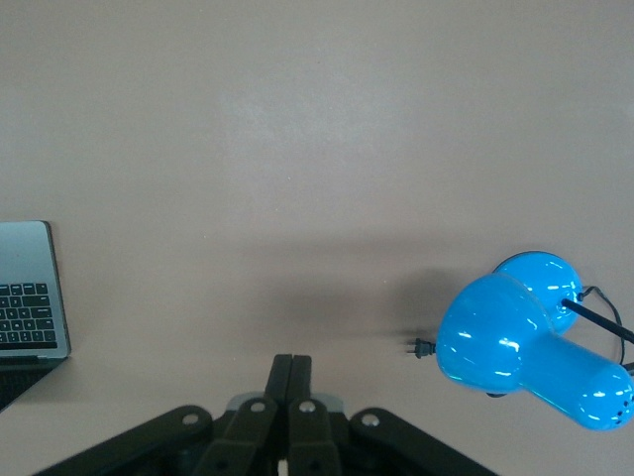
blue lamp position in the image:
<530, 347>
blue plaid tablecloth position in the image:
Can't see any blue plaid tablecloth
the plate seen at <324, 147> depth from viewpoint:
Can't see any plate
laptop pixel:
<30, 292>
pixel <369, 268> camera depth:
55.5 cm
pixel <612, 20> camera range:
49.0 cm
